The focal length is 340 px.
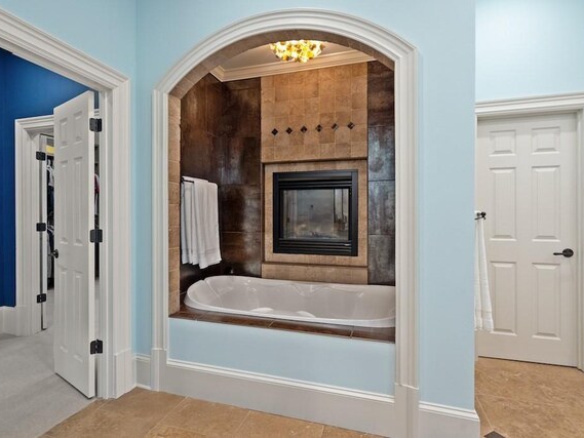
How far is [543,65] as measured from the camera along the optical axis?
2.59m

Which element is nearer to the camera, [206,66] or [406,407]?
[406,407]

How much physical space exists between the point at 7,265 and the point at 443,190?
12.6 ft

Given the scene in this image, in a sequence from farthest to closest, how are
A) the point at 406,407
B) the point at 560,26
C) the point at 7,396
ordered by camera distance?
the point at 560,26 → the point at 7,396 → the point at 406,407

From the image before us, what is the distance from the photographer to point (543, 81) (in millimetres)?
2588

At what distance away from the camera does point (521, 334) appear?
277cm

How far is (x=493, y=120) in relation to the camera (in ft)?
9.19

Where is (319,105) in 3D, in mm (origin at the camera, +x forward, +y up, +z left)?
(3286, 1111, -268)

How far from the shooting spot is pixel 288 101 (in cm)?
338

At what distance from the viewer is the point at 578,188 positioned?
8.58ft

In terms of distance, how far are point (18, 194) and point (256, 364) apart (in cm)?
281

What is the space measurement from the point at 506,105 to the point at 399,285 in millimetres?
1863

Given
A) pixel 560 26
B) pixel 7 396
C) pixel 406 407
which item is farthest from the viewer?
pixel 560 26

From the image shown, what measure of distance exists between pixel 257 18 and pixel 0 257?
128 inches

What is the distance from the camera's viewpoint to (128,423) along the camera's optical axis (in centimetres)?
186

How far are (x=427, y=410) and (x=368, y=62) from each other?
9.21 ft

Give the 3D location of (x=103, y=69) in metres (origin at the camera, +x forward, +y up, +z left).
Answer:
(2.00, 0.91, 1.14)

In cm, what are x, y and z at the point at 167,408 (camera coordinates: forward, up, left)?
(201, -115, 75)

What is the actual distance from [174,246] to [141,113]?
94 cm

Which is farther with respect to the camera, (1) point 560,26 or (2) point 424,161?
(1) point 560,26

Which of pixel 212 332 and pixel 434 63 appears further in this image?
pixel 212 332

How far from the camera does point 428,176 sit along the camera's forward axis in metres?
1.77

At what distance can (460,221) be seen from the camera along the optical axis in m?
1.74
